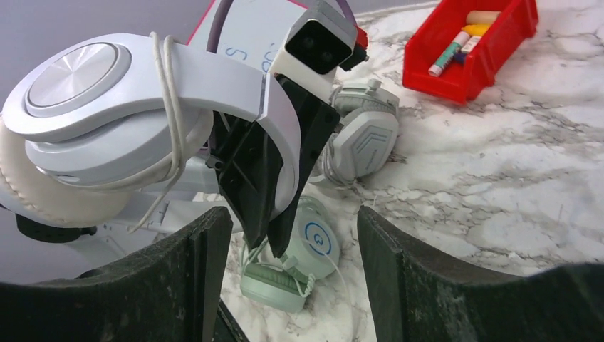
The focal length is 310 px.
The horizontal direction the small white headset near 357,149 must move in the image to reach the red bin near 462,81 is right.
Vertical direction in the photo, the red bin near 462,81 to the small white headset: down.
